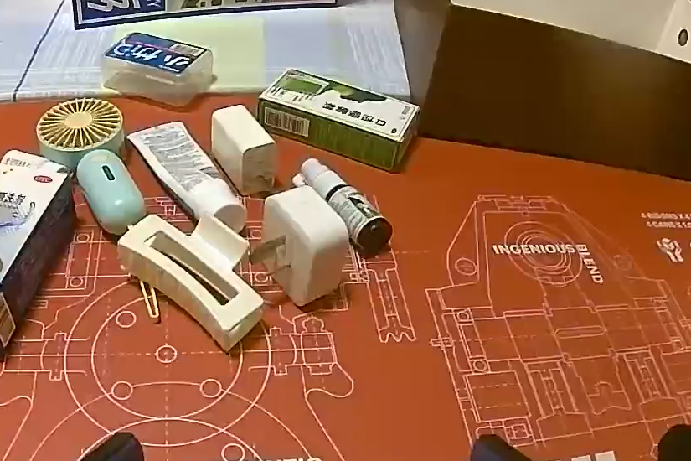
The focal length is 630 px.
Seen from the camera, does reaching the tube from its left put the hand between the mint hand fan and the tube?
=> Yes.
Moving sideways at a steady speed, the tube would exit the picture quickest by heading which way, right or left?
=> Left.
